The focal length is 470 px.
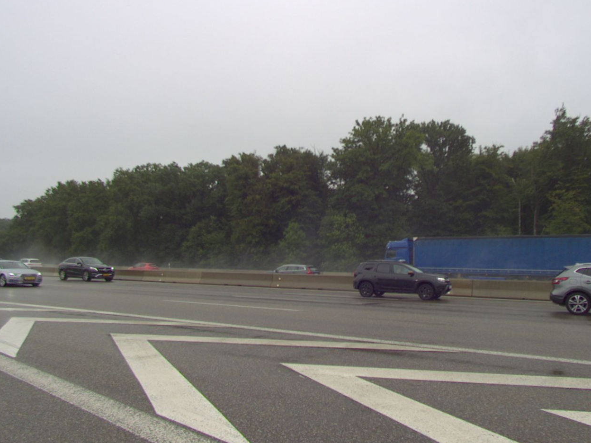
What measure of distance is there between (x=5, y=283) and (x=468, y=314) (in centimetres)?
2343

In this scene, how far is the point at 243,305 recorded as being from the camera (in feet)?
51.2

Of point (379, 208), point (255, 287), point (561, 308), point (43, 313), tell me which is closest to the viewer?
point (43, 313)

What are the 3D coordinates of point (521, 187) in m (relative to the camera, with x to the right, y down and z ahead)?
(36.54, -5.35, 75.18)

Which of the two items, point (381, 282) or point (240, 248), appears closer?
point (381, 282)

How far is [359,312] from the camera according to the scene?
44.0 ft

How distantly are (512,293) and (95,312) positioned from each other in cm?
1739

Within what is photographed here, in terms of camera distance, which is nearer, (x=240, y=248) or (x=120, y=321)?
(x=120, y=321)

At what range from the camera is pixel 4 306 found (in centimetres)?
1447

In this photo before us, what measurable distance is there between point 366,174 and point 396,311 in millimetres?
58841

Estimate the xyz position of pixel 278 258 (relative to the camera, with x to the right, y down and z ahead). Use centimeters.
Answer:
(-274, 611, 7937)

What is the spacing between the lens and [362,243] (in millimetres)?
71307

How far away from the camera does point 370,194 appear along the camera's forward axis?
70147 mm

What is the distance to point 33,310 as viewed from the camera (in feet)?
43.9

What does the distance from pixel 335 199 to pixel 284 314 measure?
6257 centimetres

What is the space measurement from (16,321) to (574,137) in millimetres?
82840

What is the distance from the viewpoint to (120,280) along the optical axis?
36.8 m

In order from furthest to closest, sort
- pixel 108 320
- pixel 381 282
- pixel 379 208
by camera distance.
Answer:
pixel 379 208
pixel 381 282
pixel 108 320

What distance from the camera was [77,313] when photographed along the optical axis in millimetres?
12329

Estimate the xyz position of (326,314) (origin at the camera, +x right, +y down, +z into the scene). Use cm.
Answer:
(86, 248, 1285)

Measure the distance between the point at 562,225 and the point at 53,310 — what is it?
65985mm

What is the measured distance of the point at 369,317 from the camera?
12.1 meters

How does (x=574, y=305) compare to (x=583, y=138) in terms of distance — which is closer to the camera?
(x=574, y=305)
